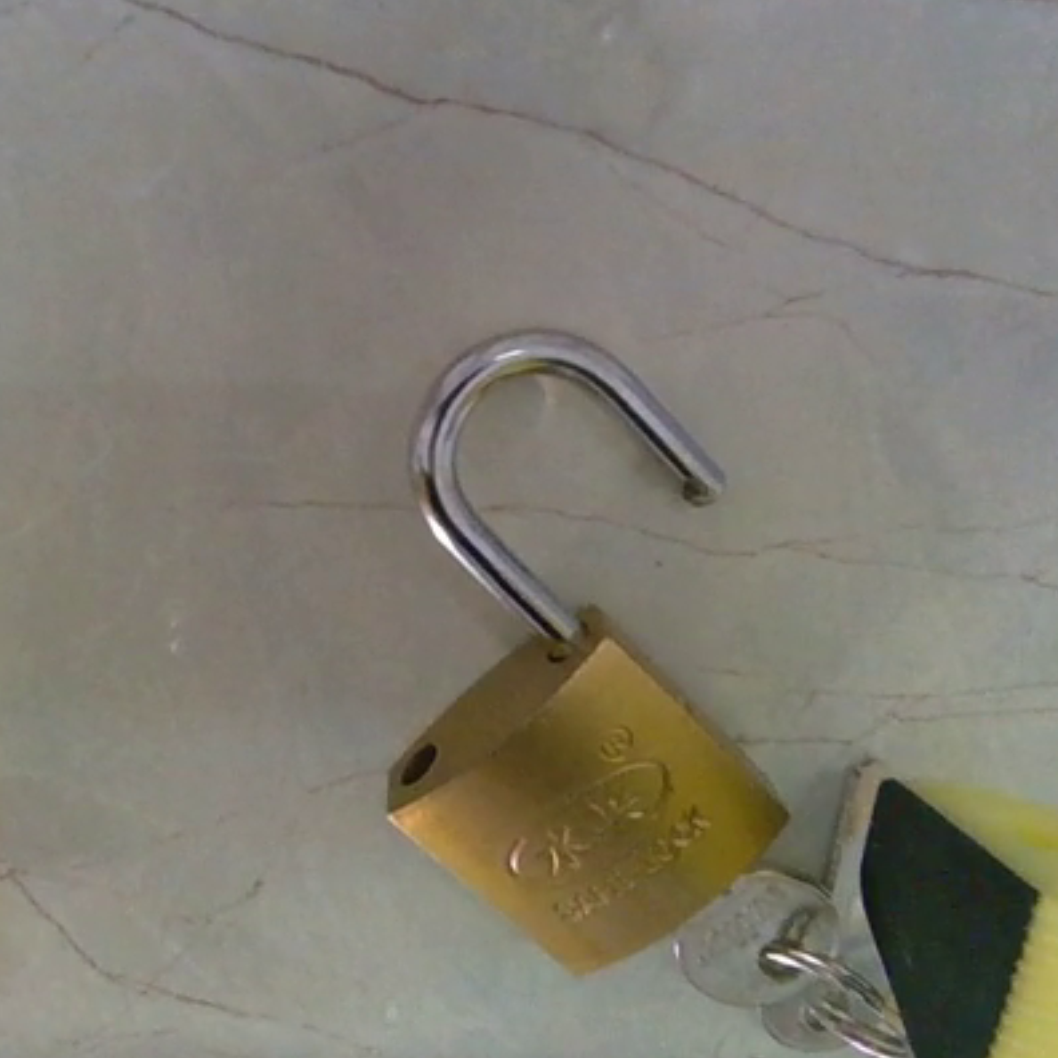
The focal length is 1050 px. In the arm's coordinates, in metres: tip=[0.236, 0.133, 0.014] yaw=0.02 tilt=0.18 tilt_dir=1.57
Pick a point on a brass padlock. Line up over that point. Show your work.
Brass padlock: at (589, 826)
Going straight down, the gripper lands at: (418, 840)
Gap right in the image ≈ 0.014 m
Gap up in the image ≈ 0.005 m
Image right, in the arm's axes = (cos(yaw), sin(yaw)) = (cos(0.02), sin(0.02)) = (1.000, 0.020)
Image up, in the arm's axes = (-sin(yaw), cos(yaw)) = (-0.020, 1.000)
Move = gap right · image right + gap up · image up = 0.014 · (1.000, 0.020) + 0.005 · (-0.020, 1.000) = (0.014, 0.005) m
New position = tip + move = (0.236, 0.133) + (0.014, 0.005) = (0.250, 0.138) m
Distance to move = √(0.014² + 0.005²) = 0.015 m
Lined up already (within 0.02 m)? 0.015 < 0.02, so yes
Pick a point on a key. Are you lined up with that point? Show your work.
Key: at (749, 936)
Going straight down, the gripper lands at: (418, 840)
Gap right in the image ≈ 0.032 m
Gap up in the image ≈ -0.016 m
Image right, in the arm's axes = (cos(yaw), sin(yaw)) = (cos(0.02), sin(0.02)) = (1.000, 0.020)
Image up, in the arm's axes = (-sin(yaw), cos(yaw)) = (-0.020, 1.000)
Move = gap right · image right + gap up · image up = 0.032 · (1.000, 0.020) + (-0.016) · (-0.020, 1.000) = (0.032, -0.015) m
New position = tip + move = (0.236, 0.133) + (0.032, -0.015) = (0.268, 0.118) m
Distance to move = √(0.032² + (-0.015)²) = 0.035 m
Lined up (within 0.02 m)? 0.035 ≥ 0.02, so no
